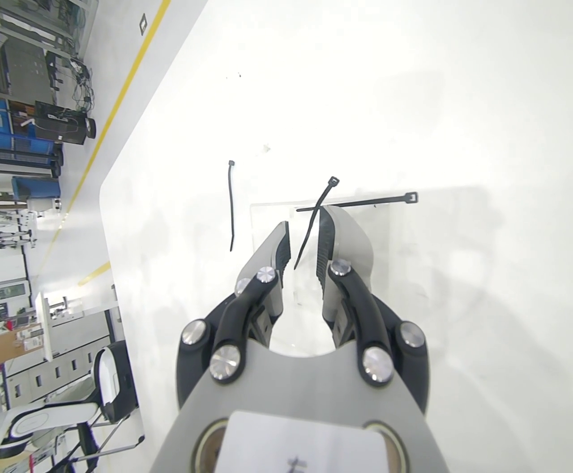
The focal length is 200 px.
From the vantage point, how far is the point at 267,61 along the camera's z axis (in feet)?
0.556

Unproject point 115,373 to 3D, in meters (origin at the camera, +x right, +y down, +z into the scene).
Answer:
(-1.867, 1.504, 1.965)

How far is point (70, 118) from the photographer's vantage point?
2.448m

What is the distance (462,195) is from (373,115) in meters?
0.069

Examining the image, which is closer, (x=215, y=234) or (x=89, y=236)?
(x=215, y=234)

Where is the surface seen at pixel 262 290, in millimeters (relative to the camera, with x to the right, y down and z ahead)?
(-16, 28, 80)

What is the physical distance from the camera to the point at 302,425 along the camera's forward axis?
4.6 cm

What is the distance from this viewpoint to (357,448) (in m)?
0.042

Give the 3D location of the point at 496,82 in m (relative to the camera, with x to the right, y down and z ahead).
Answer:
(0.090, -0.065, 0.093)

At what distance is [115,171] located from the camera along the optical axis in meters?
0.394

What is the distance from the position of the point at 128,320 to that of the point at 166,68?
6.228 ft

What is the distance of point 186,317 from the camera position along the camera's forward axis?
0.263 m

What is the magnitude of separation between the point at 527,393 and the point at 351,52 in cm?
20.8

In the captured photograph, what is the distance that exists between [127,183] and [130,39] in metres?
2.460

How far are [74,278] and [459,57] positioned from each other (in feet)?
17.030

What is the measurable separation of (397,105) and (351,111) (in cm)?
2.8

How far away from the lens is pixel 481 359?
0.330ft

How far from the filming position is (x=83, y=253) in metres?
3.059

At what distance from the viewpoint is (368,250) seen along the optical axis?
9.3cm

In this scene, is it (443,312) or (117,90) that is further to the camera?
(117,90)

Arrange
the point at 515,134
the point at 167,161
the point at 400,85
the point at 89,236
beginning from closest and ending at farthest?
the point at 515,134 < the point at 400,85 < the point at 167,161 < the point at 89,236

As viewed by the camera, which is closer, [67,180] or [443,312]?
[443,312]

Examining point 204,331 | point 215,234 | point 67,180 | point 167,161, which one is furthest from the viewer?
point 67,180
